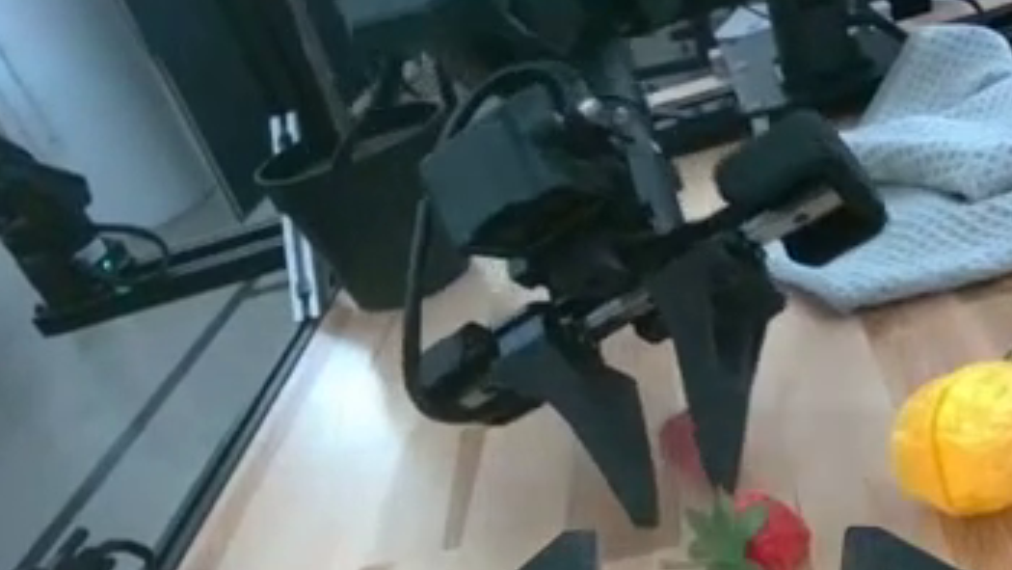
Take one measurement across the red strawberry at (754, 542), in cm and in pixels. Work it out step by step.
True size ≈ 3.5 cm
Edges: (705, 566), (801, 521)
Size in pixels = √((801 - 705)² + (566 - 521)²) = 106 px
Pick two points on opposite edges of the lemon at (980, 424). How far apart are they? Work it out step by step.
True size ≈ 4.8 cm
Edges: (980, 363), (980, 513)
Size in pixels = 513 - 363 = 150 px
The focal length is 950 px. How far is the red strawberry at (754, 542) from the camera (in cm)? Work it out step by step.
Distance from the camera = focal length × true size / size in pixels = 950 × 3.5 / 106 = 31.4 cm
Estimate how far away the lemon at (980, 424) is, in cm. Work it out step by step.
Distance from the camera = focal length × true size / size in pixels = 950 × 4.8 / 150 = 30.4 cm
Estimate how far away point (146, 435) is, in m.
2.610
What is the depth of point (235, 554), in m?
0.415
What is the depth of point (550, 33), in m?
0.329
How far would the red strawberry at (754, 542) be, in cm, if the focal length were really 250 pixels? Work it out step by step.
Distance from the camera = focal length × true size / size in pixels = 250 × 3.5 / 106 = 8.3 cm
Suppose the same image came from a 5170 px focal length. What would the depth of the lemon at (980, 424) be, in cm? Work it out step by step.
Distance from the camera = focal length × true size / size in pixels = 5170 × 4.8 / 150 = 165.4 cm
